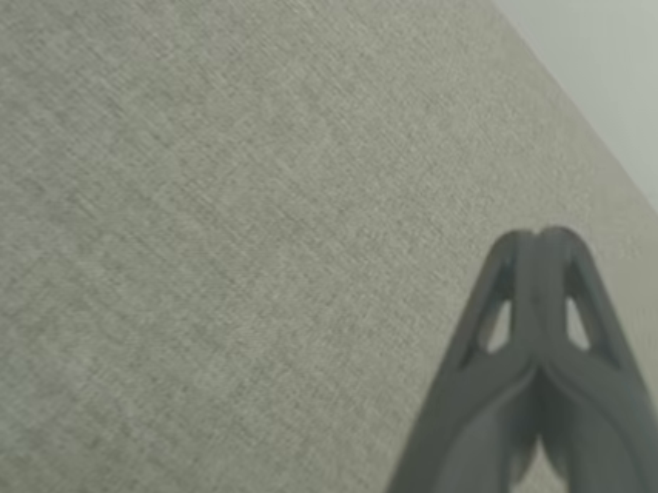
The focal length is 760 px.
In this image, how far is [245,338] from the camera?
8.20 inches

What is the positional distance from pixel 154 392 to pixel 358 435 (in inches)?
2.22

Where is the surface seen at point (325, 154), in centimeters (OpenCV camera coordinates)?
(0.0, -3.0, 25.3)

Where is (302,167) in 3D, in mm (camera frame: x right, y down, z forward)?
(-7, -25, 243)

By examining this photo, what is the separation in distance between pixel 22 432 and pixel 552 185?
241mm

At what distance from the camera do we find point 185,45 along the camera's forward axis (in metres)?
0.234

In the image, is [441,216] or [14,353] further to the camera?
[441,216]

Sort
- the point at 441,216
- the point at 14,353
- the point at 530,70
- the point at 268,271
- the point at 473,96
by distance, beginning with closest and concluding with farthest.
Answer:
the point at 14,353 → the point at 268,271 → the point at 441,216 → the point at 473,96 → the point at 530,70

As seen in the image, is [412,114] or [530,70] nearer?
[412,114]

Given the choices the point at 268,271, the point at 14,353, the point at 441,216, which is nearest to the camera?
the point at 14,353

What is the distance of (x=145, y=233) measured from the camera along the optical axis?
0.203 meters

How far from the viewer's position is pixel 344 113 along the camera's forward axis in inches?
10.48

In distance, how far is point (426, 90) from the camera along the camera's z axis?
12.07 inches

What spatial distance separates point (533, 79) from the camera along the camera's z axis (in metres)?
0.384

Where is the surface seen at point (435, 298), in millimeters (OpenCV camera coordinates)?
(35, 17, 257)

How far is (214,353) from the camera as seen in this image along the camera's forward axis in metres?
0.202

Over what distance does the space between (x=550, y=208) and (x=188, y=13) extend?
0.173 metres

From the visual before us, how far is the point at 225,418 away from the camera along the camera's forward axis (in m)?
0.197

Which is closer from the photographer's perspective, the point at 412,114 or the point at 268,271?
the point at 268,271

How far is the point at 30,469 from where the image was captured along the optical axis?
0.172 m

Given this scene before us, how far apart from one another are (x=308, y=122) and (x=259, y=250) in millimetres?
53
